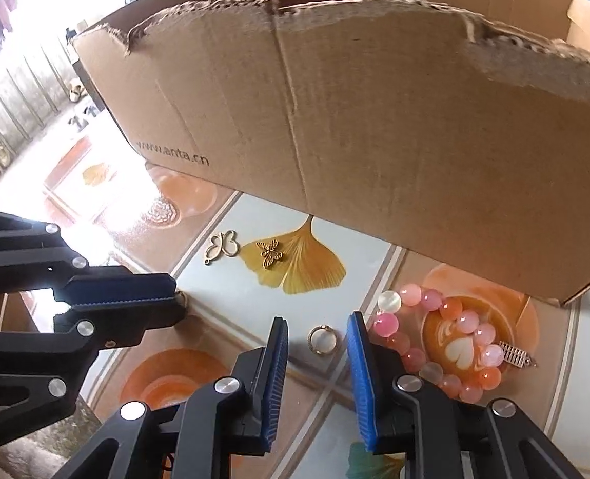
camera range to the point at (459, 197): 10cm.
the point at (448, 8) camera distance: 5cm.
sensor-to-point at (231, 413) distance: 7cm.
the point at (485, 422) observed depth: 6cm.
